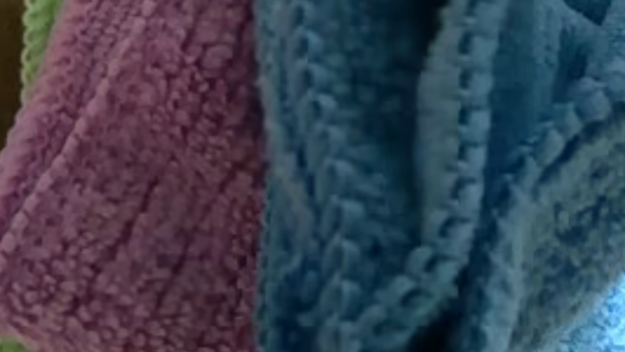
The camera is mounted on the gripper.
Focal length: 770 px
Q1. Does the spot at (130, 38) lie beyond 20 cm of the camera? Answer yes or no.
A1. no

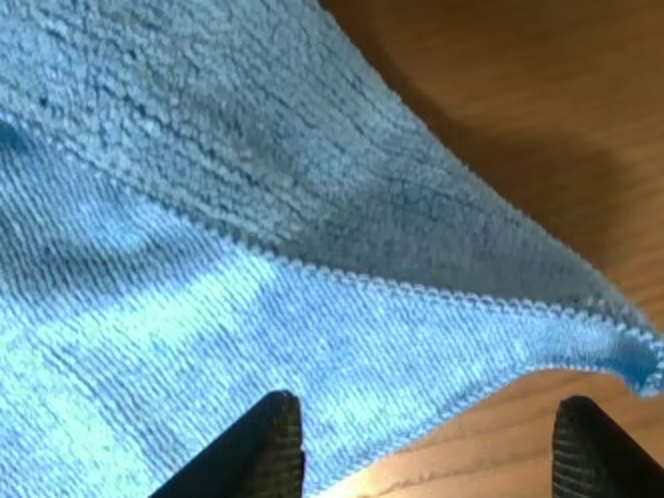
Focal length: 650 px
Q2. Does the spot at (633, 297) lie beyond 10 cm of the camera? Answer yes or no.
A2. yes

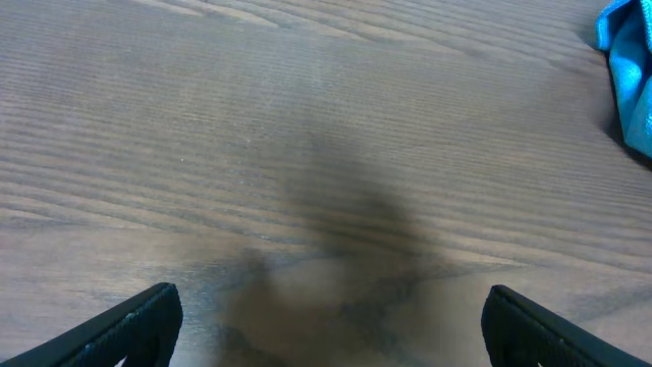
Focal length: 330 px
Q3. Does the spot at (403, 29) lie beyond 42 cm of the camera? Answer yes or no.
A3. no

